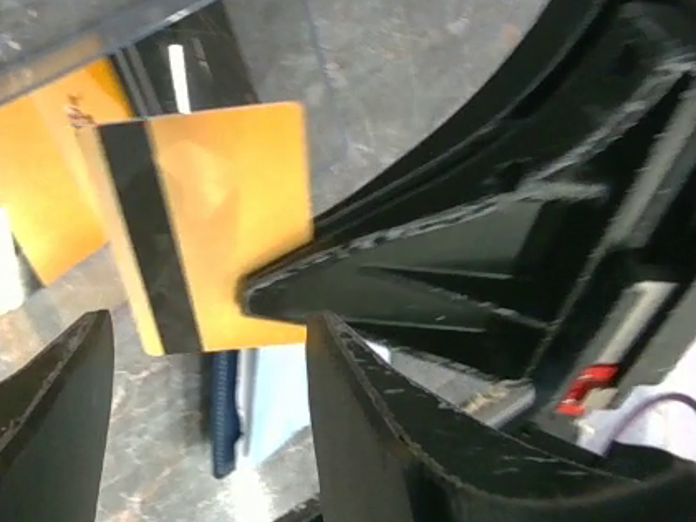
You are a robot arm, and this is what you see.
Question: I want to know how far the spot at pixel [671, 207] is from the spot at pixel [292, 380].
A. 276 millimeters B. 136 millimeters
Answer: A

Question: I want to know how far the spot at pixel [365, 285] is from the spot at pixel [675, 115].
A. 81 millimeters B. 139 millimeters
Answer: A

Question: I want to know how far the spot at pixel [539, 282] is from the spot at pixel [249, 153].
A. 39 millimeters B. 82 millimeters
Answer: B

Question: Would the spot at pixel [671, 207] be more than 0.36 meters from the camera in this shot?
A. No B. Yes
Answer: A

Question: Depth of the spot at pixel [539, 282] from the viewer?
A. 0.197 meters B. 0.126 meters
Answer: A

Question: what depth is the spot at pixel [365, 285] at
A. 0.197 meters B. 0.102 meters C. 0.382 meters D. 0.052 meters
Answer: A

